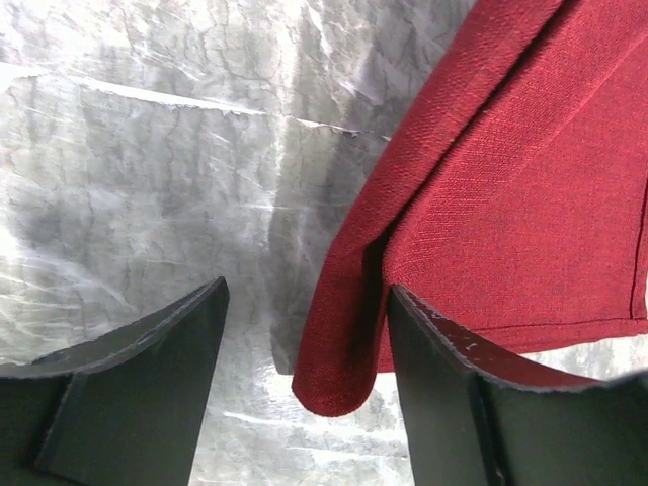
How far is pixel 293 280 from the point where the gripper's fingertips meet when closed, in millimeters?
18

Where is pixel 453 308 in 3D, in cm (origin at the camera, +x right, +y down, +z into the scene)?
(6.5, 3.1, 19.6)

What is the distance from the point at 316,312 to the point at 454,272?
0.08m

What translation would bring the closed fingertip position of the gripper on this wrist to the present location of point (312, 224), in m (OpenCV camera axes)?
(0.002, -0.027, 0.017)

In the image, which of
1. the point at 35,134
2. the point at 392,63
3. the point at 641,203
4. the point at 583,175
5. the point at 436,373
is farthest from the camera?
the point at 641,203

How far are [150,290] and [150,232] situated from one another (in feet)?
0.07

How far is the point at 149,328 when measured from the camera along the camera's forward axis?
3.75 inches

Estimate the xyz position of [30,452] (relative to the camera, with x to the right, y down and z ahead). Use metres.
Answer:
(-0.042, 0.029, 0.056)

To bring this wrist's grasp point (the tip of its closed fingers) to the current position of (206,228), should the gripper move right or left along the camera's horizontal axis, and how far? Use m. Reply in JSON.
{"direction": "left", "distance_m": 0.038}

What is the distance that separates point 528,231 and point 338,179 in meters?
0.11

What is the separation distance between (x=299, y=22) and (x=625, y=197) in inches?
8.94

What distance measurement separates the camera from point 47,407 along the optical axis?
0.05 m

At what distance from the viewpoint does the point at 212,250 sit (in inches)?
5.96

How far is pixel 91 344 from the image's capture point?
85 mm

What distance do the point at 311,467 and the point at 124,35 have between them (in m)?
0.19

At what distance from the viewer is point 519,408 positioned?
0.164 ft

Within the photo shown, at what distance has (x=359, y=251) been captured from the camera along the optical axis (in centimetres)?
14.5

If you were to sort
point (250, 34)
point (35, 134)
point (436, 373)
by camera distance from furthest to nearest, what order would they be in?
point (250, 34) > point (35, 134) > point (436, 373)

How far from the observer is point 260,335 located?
0.534ft

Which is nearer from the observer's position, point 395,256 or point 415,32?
point 395,256

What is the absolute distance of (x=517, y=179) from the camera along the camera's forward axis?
204 mm

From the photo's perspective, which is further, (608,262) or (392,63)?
(608,262)

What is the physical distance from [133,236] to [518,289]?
19.1 cm

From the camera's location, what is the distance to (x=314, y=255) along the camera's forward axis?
16.9cm

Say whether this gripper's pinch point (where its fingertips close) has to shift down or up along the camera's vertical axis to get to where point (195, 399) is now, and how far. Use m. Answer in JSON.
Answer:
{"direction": "down", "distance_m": 0.028}

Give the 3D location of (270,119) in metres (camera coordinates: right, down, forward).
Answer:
(-0.020, -0.049, 0.155)

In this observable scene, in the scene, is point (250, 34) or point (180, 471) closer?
point (180, 471)
